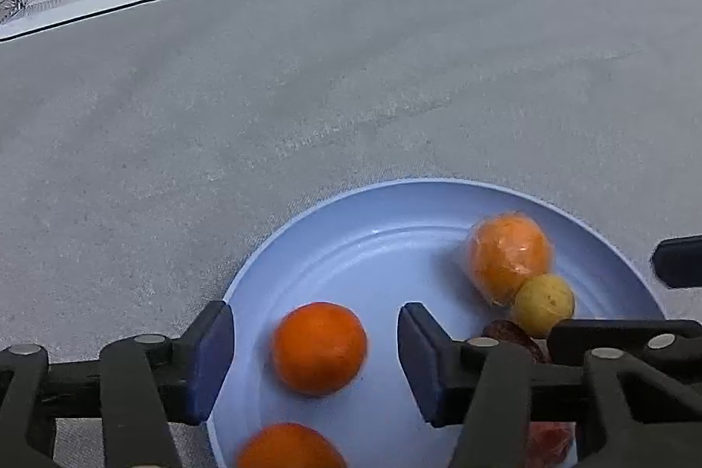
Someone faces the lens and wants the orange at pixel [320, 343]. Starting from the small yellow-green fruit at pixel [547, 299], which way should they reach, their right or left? right
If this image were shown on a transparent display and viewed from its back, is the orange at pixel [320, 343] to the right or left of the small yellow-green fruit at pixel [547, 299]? right
